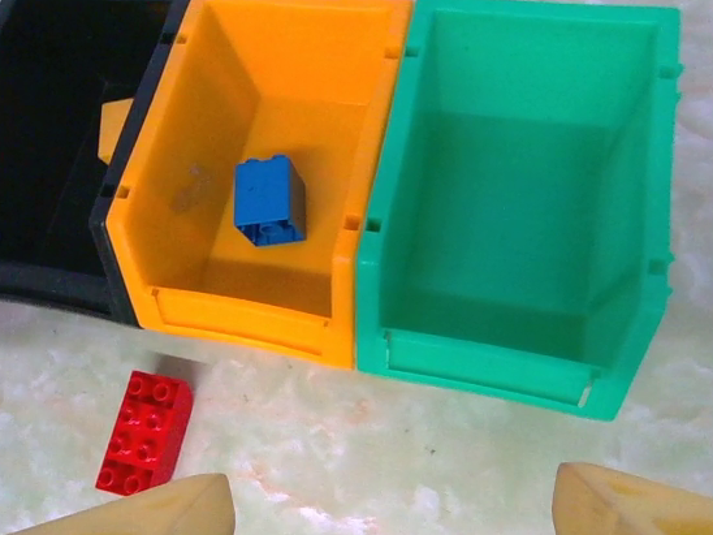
Query: Which is closer to the end-of-arm tool, the orange rectangular bin located at <276, 72> or the green rectangular bin located at <515, 247>?
Result: the green rectangular bin
Query: What's the left-right separation from the fingertips to the blue lego located at <269, 192> (millimetres)?
Result: 63 mm left
Query: How far must you still advance to be level with the blue lego located at <269, 192> (millimetres)?
Result: 206 mm
Query: In the picture from the camera on the wrist, what's the up/down difference between the blue lego located at <269, 192> and the gripper's direction line (millimetres)?
Result: 6 mm up
